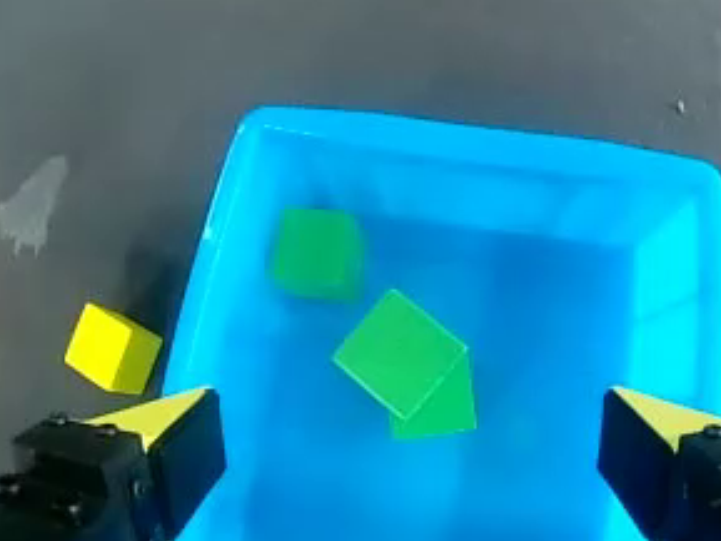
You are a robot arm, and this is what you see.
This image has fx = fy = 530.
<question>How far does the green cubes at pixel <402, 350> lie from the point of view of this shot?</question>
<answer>Depth: 149 millimeters.</answer>
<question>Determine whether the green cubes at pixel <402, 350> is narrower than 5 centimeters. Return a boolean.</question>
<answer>true</answer>
